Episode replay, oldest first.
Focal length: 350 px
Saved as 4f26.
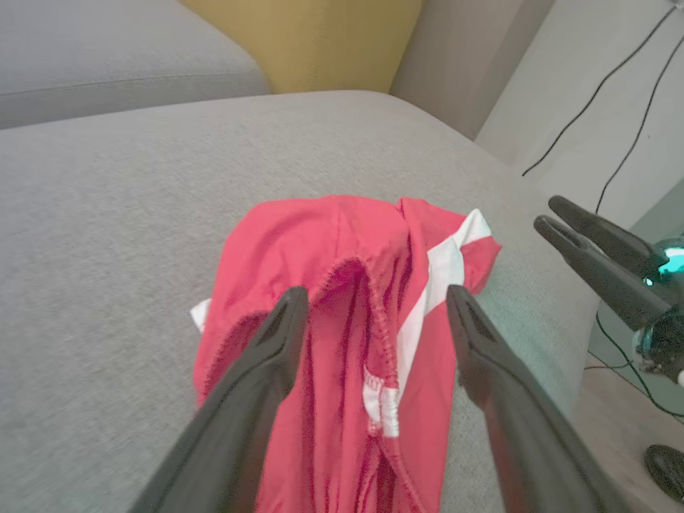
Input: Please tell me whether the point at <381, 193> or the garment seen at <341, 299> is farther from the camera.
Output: The point at <381, 193> is more distant.
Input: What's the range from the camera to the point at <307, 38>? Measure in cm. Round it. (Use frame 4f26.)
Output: The depth is 62 cm.
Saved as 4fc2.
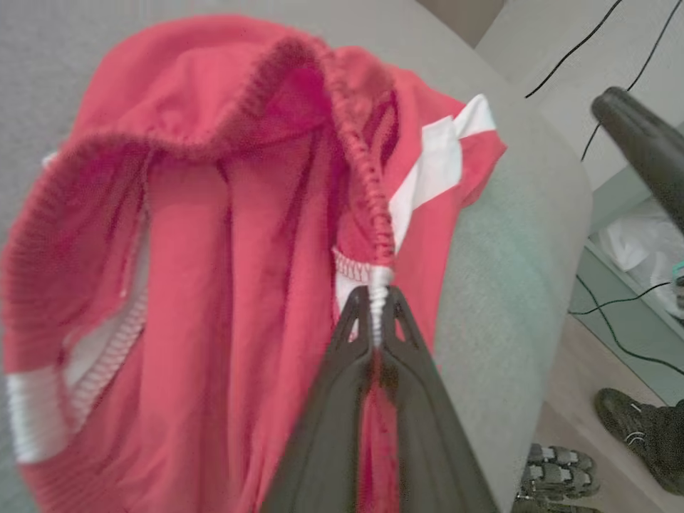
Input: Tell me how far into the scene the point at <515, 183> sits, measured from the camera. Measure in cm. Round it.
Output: The point at <515, 183> sits about 32 cm away.
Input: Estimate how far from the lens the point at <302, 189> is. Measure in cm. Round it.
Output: Estimated at 14 cm.
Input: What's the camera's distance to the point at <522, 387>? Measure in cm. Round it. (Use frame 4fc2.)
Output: Roughly 20 cm from the viewpoint.
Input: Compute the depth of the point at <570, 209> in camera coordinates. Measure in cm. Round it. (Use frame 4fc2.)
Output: About 35 cm.
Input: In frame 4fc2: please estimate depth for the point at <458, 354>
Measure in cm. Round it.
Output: Approximately 19 cm.
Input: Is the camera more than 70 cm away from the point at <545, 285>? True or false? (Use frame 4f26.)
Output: False.
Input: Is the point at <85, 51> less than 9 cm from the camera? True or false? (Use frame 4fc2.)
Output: False.
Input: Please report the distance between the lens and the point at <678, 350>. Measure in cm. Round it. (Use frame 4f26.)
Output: The camera is 16 cm from the point at <678, 350>.
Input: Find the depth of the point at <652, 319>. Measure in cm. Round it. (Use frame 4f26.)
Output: Estimated at 16 cm.
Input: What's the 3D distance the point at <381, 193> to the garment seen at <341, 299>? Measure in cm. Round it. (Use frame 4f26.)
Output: Just about 20 cm.
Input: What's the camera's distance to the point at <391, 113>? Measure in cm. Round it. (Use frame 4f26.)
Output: I'd estimate 54 cm.
